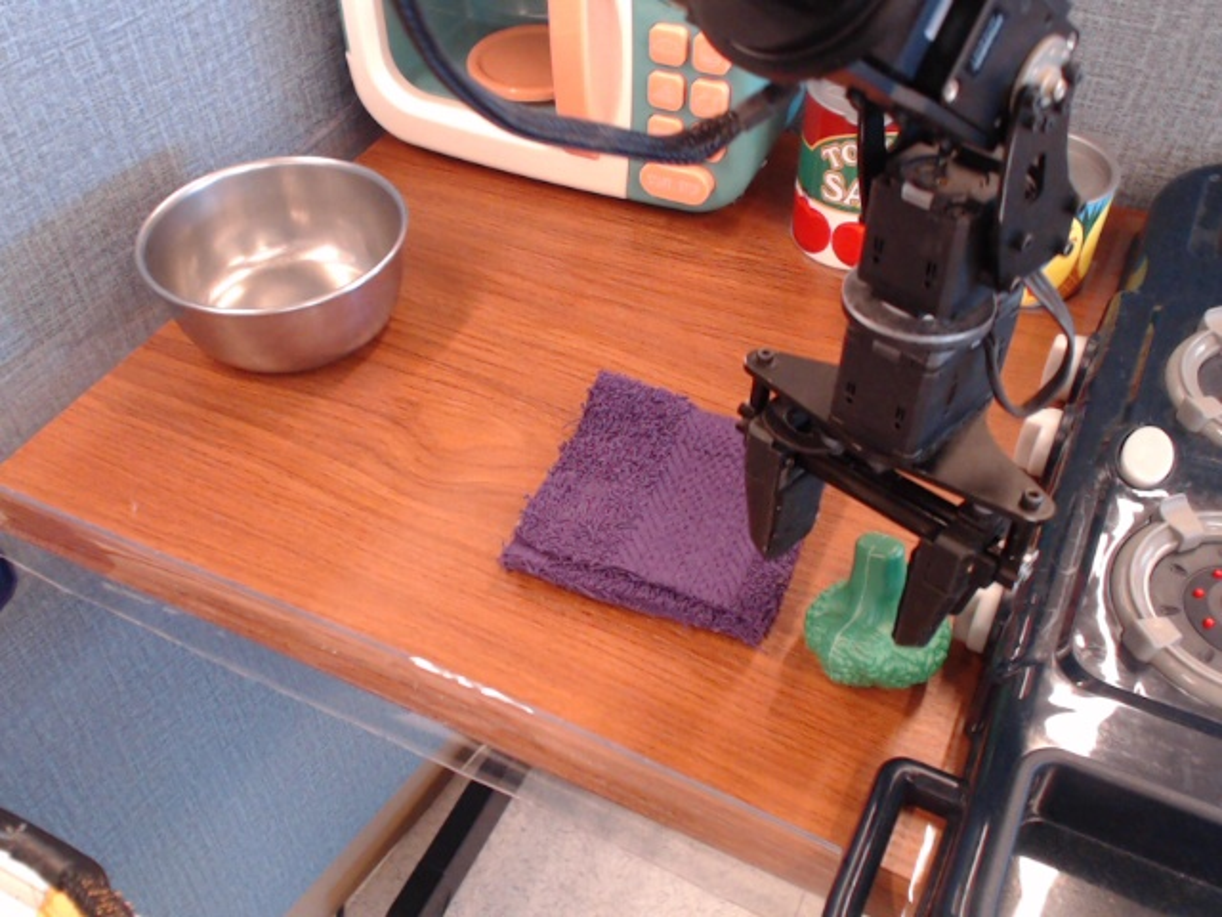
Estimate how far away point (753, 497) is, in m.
0.38
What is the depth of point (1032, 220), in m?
0.28
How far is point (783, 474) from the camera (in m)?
0.36
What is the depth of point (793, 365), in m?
0.36
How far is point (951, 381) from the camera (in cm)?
31.5
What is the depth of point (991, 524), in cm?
32.2
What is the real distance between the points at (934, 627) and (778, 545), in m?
0.06
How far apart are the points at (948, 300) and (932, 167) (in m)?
0.03
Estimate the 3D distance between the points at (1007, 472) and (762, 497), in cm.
7.9
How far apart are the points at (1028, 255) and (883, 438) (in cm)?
6.4
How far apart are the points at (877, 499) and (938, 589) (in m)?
0.03
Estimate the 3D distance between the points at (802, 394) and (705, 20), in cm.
15.1
